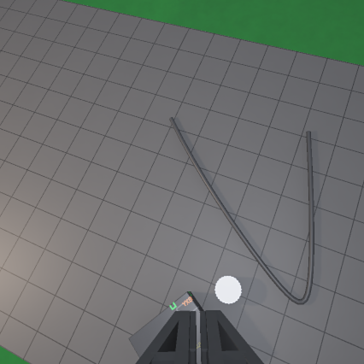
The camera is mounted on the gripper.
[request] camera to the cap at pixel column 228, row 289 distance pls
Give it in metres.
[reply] The camera is 0.367 m from the cap at pixel column 228, row 289.
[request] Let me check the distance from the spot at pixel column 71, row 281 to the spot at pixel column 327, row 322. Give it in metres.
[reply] Around 0.311 m.
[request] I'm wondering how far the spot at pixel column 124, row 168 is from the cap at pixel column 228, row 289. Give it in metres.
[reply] ~0.216 m
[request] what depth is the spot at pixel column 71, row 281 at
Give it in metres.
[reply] 0.419 m, roughly.
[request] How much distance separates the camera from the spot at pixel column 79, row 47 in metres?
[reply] Estimated at 0.548 m.
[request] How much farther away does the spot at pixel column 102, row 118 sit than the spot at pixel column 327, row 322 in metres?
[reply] Approximately 0.138 m.
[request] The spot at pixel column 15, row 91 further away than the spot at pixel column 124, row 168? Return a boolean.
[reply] true
